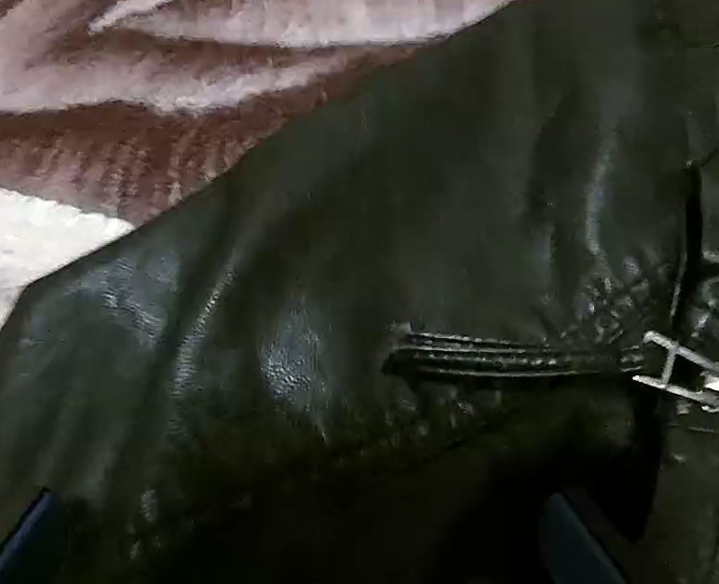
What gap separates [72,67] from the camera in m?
0.187

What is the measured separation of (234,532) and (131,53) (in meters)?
0.167

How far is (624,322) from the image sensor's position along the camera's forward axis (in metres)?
0.122

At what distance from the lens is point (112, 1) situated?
7.81 inches

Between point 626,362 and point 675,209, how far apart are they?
4.3cm

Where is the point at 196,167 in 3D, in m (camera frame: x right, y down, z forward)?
(-0.047, -0.037, 0.160)

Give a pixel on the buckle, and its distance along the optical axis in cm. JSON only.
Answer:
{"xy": [684, 375], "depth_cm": 11.8}

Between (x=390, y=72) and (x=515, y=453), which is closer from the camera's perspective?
(x=515, y=453)

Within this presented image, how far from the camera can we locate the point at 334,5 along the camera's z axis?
0.180 meters

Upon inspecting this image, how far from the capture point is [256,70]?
0.565 feet

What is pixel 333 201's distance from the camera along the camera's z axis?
0.137 m

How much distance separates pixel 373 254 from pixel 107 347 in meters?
0.068

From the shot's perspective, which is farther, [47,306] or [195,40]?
[195,40]

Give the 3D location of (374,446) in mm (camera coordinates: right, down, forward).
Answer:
(4, 32, 116)

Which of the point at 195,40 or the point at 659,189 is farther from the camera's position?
the point at 195,40

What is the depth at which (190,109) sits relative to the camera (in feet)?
0.556

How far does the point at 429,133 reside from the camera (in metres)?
0.143

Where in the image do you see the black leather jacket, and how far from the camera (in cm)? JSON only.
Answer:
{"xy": [483, 287], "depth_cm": 12.6}

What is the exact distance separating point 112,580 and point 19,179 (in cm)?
13.8
